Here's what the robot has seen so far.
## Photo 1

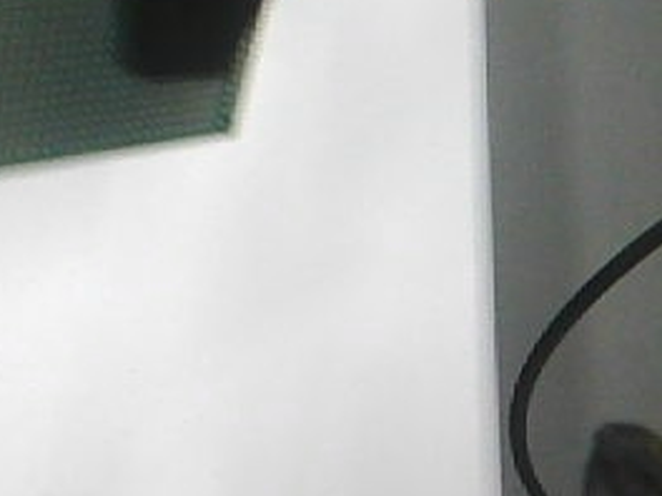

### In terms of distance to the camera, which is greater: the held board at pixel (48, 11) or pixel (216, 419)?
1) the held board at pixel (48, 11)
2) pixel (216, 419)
2) pixel (216, 419)

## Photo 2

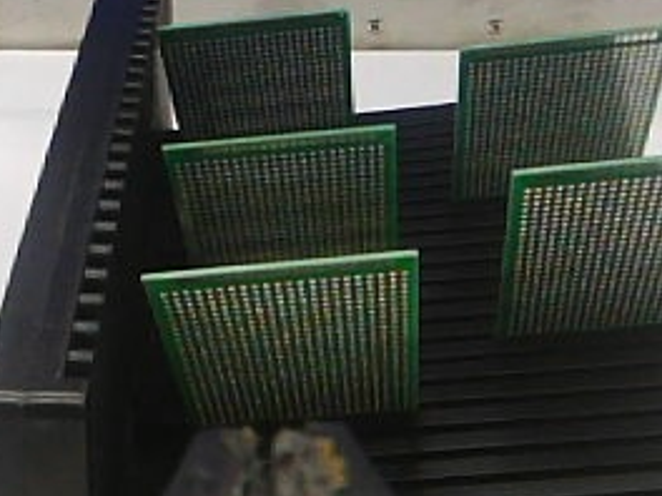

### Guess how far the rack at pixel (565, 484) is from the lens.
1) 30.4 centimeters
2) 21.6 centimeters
1) 30.4 centimeters

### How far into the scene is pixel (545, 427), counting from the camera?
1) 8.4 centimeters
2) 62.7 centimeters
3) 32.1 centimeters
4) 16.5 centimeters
3) 32.1 centimeters

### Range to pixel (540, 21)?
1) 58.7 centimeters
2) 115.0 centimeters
1) 58.7 centimeters

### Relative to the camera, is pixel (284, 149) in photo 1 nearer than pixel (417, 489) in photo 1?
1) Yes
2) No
2) No

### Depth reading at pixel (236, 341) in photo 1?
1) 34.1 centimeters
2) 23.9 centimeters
1) 34.1 centimeters

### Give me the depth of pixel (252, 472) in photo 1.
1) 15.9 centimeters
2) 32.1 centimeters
2) 32.1 centimeters

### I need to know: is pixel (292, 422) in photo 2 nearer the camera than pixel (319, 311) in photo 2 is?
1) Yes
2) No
2) No

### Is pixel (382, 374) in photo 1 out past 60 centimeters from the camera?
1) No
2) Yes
1) No

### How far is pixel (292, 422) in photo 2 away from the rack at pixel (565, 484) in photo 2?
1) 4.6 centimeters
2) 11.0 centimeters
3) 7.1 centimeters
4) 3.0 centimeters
3) 7.1 centimeters

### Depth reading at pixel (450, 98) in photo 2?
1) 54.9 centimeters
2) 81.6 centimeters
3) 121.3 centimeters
1) 54.9 centimeters

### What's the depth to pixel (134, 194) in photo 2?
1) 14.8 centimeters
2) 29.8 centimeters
2) 29.8 centimeters

